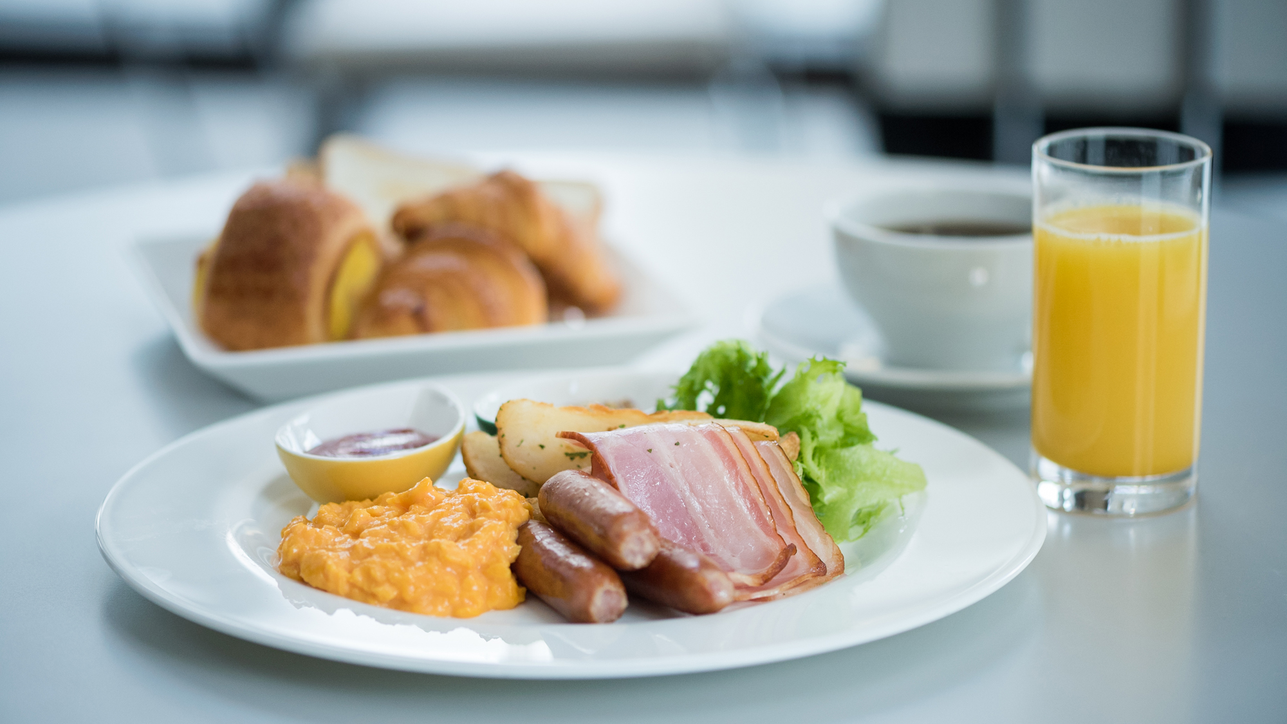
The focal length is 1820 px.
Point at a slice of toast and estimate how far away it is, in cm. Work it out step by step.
Pixel: (426, 178)
Edge pixels: (318, 165), (601, 204)
Size in the image = √((601 - 318)² + (204 - 165)²) = 286 px
Physical size ≈ 13.5 cm
Distance from the camera = focal length × physical size / size in the image = 1820 × 13.5 / 286 = 85.9 cm
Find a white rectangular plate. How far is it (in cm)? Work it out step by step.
Pixel: (408, 353)
Edge pixels: (176, 334), (690, 326)
Size in the image = √((690 - 176)² + (334 - 326)²) = 514 px
Physical size ≈ 18.5 cm
Distance from the camera = focal length × physical size / size in the image = 1820 × 18.5 / 514 = 65.5 cm
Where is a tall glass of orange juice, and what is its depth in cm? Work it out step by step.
Pixel: (1117, 318)
Edge pixels: (1113, 511), (1121, 129)
Size in the image = √((1121 - 1113)² + (511 - 129)²) = 382 px
Physical size ≈ 11.0 cm
Distance from the camera = focal length × physical size / size in the image = 1820 × 11.0 / 382 = 52.4 cm
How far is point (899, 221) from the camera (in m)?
0.687
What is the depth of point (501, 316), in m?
0.687
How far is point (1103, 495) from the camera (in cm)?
53.0
